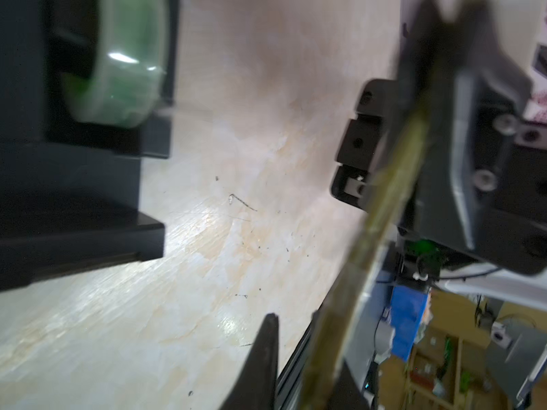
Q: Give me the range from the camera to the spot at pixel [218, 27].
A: 0.15 m.
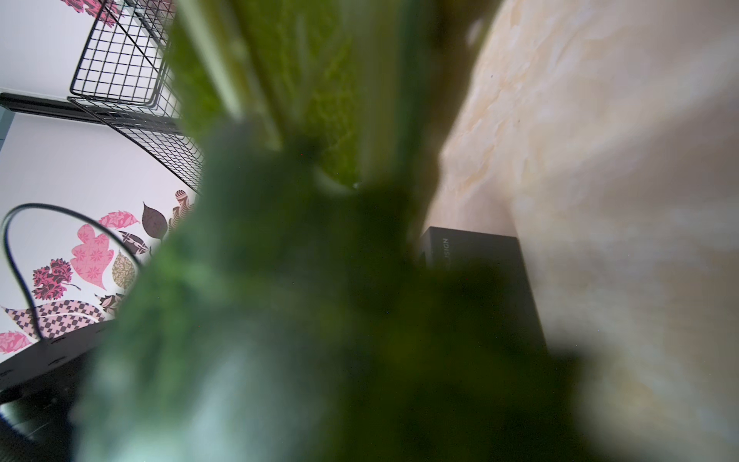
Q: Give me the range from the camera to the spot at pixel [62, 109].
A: 0.63 m.
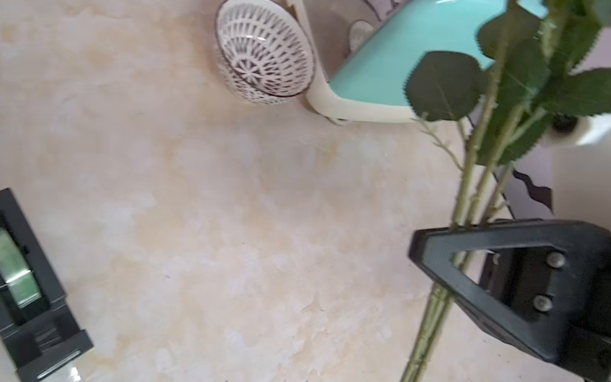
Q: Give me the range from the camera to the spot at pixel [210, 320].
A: 0.33 m.
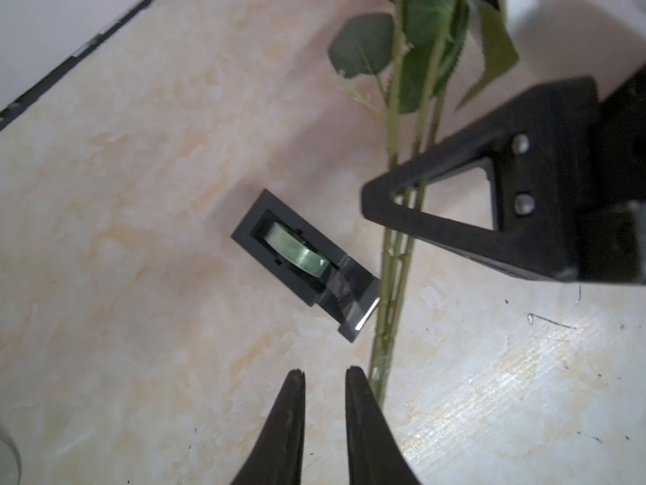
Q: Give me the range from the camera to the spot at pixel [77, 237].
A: 0.28 m.
